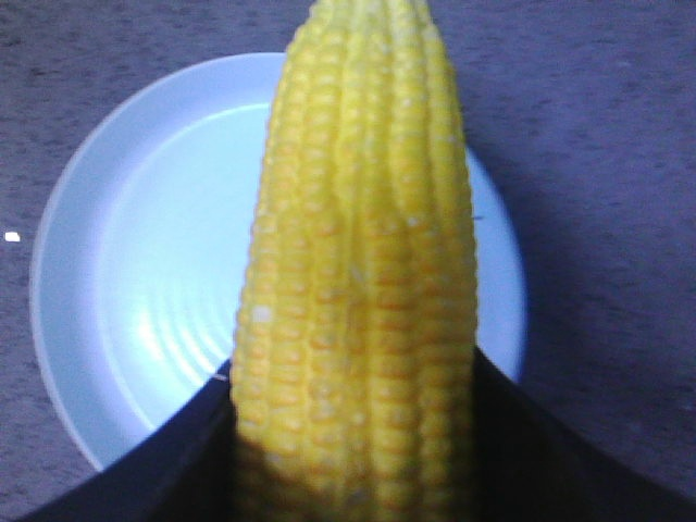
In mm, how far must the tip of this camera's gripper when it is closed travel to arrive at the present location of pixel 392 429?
36

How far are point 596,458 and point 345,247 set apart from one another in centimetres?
4.7

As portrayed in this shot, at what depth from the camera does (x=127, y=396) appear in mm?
215

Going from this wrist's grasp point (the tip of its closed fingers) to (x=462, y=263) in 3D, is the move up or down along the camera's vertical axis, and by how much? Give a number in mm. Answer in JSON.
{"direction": "up", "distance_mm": 29}

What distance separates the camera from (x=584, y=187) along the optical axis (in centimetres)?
21.8

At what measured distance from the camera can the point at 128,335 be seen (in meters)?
0.22

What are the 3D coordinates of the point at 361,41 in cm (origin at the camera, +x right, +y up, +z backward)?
(0.3, 3.9, -10.1)

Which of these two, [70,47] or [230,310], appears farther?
[70,47]

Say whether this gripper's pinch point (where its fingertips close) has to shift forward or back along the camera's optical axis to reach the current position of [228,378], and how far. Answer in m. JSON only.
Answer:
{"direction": "back", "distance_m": 0.020}

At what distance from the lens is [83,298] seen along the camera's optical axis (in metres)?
0.22

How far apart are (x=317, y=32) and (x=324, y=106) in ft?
0.07

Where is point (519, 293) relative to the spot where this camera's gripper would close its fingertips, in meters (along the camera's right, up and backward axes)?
(0.060, 0.016, -0.078)

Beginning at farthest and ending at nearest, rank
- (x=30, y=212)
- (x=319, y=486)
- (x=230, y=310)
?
(x=30, y=212), (x=230, y=310), (x=319, y=486)

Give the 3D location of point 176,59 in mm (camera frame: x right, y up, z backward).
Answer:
(-76, 85, -244)

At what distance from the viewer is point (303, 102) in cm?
9.9

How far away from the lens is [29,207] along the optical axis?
0.24m

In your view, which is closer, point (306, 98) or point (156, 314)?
point (306, 98)

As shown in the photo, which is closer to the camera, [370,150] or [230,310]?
[370,150]

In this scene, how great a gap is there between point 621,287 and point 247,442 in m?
0.18

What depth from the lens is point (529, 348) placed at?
20.9 cm

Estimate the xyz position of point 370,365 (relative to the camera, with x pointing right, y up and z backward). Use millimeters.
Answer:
(4, -18, -83)

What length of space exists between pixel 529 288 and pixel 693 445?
0.262 feet

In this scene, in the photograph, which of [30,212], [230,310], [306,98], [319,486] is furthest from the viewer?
[30,212]

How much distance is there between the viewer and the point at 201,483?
0.240ft

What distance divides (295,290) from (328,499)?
32 mm

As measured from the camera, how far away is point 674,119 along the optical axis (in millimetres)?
220

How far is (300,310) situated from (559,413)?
15.6cm
